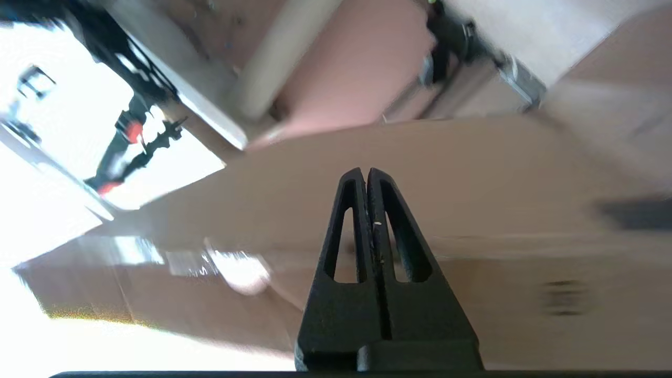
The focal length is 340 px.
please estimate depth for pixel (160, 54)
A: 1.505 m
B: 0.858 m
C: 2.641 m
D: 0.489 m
B: 0.858 m
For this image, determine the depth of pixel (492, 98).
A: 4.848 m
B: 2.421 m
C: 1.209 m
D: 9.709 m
C: 1.209 m
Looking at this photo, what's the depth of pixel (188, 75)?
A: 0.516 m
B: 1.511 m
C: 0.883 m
C: 0.883 m
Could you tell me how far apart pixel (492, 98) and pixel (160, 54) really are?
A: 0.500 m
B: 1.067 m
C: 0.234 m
B: 1.067 m
